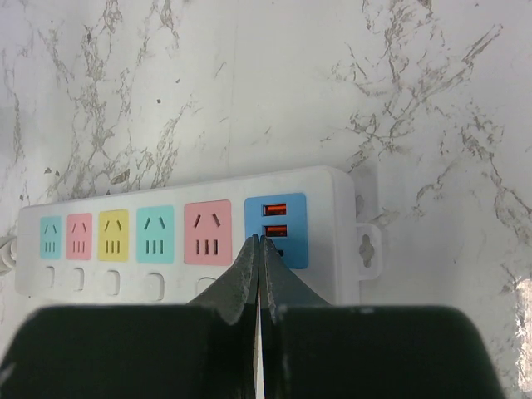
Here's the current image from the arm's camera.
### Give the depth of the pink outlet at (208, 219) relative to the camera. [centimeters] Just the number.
17.3

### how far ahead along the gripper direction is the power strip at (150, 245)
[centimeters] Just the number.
2.6

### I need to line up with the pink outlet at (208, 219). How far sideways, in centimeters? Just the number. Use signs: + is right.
-2.8

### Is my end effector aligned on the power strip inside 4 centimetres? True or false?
False

